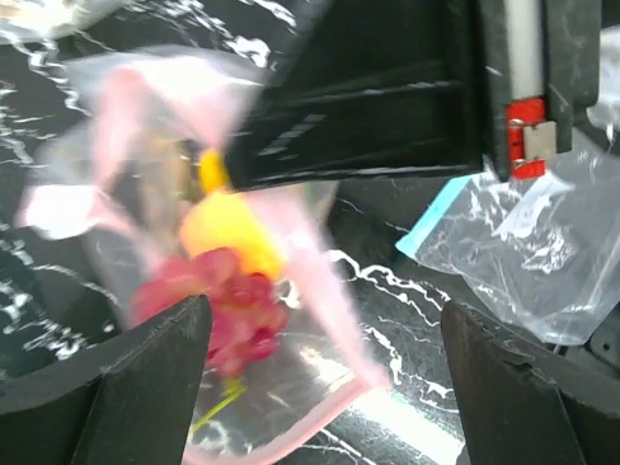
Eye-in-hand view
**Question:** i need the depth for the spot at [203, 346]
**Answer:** 5.6 in

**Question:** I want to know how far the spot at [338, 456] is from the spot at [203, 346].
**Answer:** 11.0 in

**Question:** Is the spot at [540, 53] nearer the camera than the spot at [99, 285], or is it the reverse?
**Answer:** the spot at [540, 53]

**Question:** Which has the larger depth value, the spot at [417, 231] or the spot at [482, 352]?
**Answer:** the spot at [417, 231]

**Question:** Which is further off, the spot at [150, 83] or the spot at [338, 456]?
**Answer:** the spot at [338, 456]

